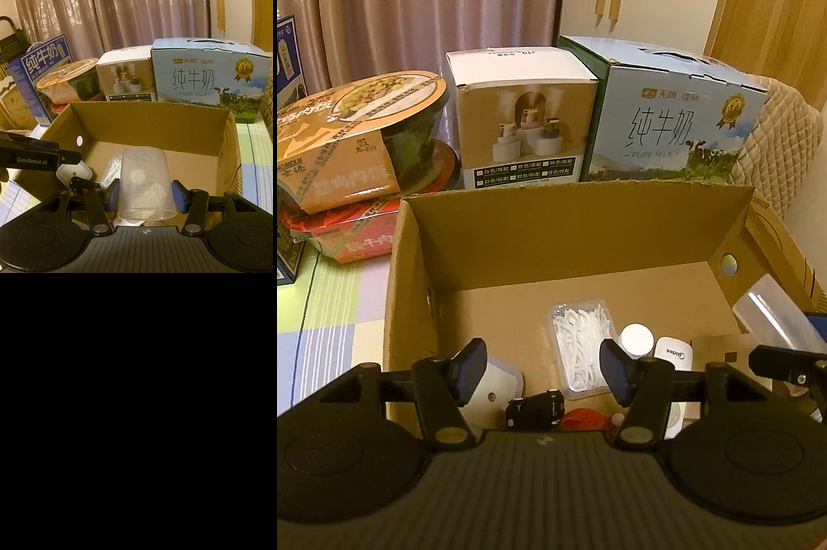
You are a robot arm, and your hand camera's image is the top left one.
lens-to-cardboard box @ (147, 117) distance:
29.1 centimeters
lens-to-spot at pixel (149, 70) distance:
31.7 centimeters
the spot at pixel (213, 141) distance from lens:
27.6 centimeters
